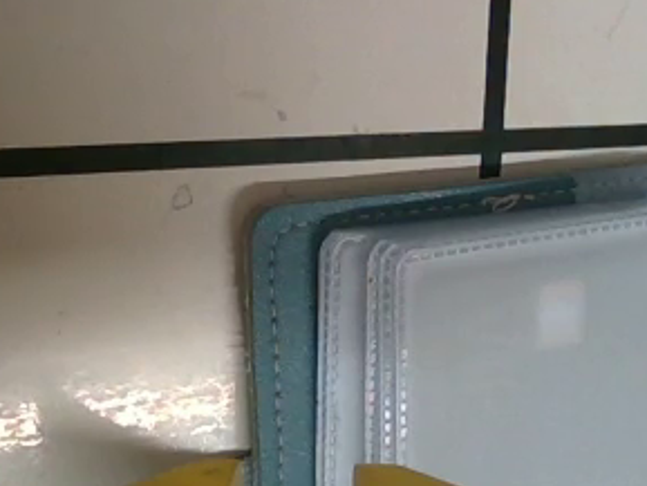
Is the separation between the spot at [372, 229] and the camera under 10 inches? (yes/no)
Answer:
yes
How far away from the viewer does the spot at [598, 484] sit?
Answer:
6.3 inches
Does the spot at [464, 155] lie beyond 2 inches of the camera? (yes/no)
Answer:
yes
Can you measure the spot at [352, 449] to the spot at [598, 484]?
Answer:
1.9 inches
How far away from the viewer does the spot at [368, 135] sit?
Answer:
5.4 inches
